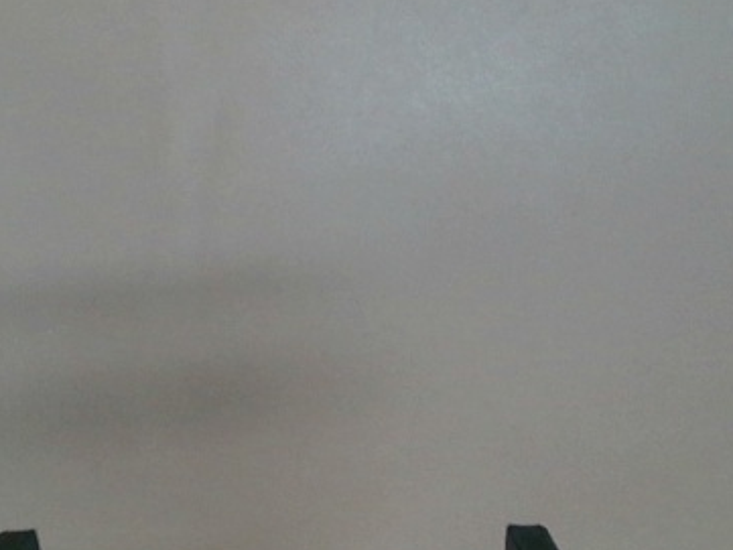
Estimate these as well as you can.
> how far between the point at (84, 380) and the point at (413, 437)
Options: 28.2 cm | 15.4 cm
28.2 cm
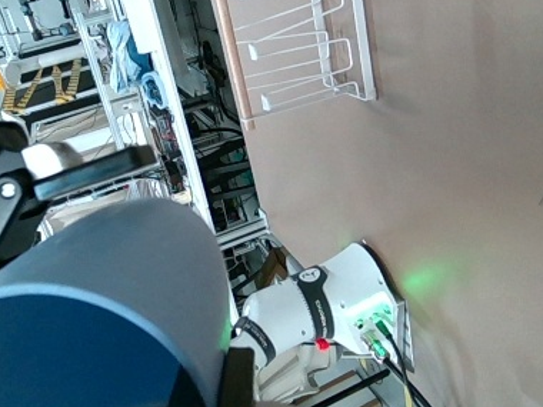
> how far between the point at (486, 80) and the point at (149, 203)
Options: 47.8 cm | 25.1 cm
47.8 cm
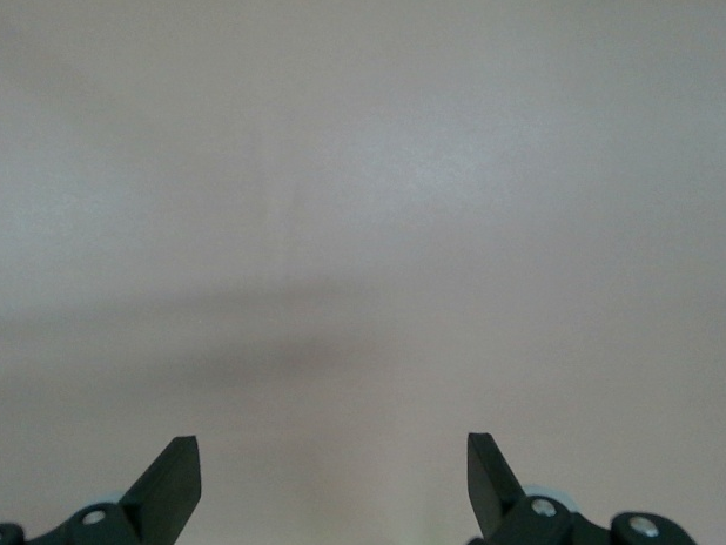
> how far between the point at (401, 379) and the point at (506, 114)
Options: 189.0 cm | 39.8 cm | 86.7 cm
39.8 cm
